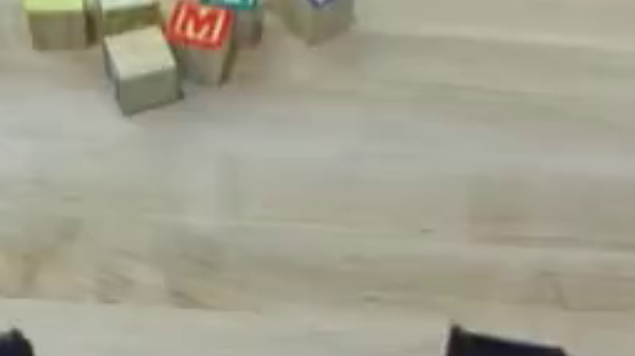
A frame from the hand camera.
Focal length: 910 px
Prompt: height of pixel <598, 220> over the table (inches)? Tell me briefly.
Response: Its height is 0.0 in.

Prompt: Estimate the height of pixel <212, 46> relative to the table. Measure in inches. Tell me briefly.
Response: Its height is 1.2 in.

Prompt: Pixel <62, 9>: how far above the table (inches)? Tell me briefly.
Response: Its height is 1.2 in.

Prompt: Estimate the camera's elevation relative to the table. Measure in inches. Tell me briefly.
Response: It's 15.2 in up.

